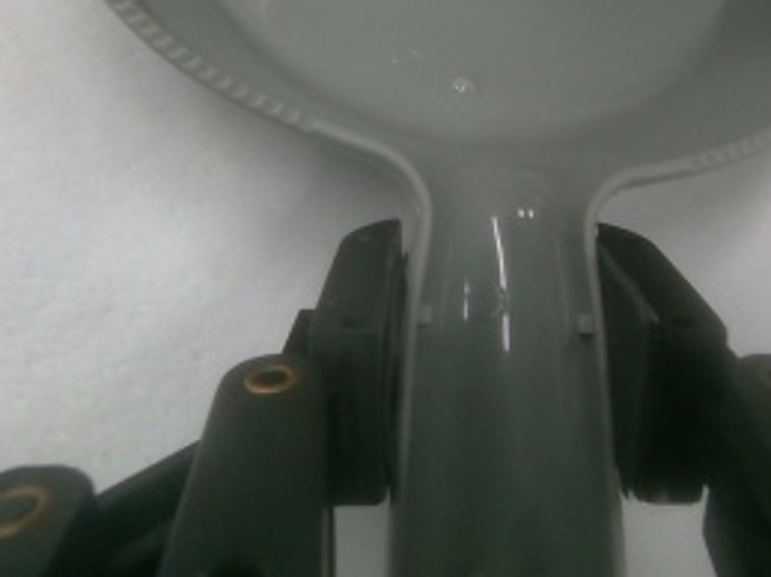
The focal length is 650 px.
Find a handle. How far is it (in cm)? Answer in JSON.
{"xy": [504, 471], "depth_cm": 7.3}
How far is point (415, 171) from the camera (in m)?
0.095
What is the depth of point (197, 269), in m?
0.119
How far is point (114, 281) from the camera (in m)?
0.116
